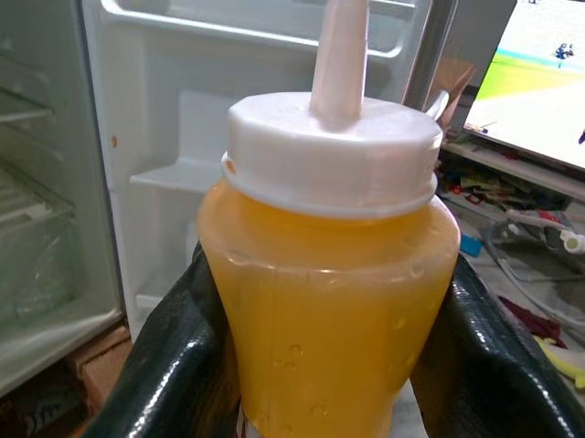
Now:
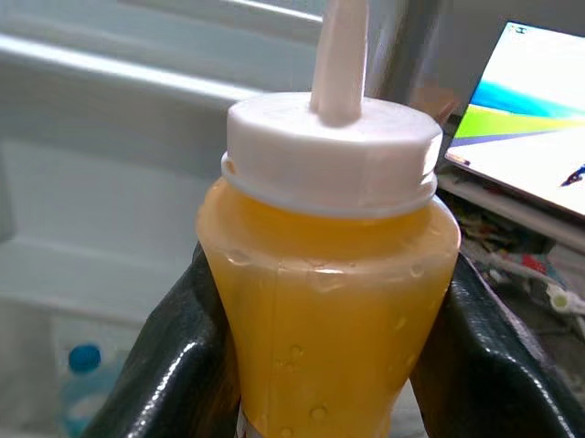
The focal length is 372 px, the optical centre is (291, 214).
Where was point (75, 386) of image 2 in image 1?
hidden
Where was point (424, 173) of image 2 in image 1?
on the gripper
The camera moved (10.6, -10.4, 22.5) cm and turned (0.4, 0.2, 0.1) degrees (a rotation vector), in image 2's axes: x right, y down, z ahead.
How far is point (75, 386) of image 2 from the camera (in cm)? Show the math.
In image 1: hidden, so can't triangulate
Estimated depth ≈ 36.8 cm
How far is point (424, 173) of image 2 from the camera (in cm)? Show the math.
In image 1: it moves with the camera, so can't triangulate
Estimated depth ≈ 6.2 cm
